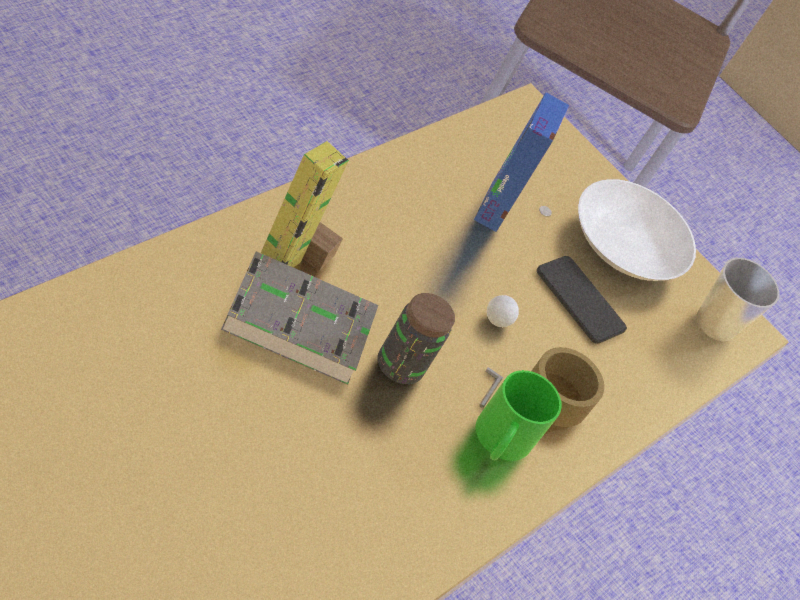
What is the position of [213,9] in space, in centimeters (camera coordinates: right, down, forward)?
(-44.4, -69.2, 333.8)

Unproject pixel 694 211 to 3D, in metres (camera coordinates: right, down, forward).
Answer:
(0.739, -0.222, 3.516)

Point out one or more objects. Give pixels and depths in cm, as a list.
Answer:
- box (521, 161): 189.9 cm
- book (301, 318): 172.7 cm

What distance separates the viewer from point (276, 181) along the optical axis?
10.030ft

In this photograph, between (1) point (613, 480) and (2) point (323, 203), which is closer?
(2) point (323, 203)

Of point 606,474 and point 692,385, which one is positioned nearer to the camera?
point 606,474

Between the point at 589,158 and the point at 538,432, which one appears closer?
the point at 538,432

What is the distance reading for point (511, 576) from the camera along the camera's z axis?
8.637 feet

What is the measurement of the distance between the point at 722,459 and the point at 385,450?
1517 mm

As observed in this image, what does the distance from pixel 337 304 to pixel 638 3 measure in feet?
5.45

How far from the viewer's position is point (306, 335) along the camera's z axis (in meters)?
1.71

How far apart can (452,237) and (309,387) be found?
0.37m

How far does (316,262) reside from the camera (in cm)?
182.2

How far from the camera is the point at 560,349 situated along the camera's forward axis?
1.83m

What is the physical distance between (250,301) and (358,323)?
0.14 meters

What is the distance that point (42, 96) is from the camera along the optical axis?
116.76 inches

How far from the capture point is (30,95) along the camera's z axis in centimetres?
295.5

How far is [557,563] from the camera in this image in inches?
105.87
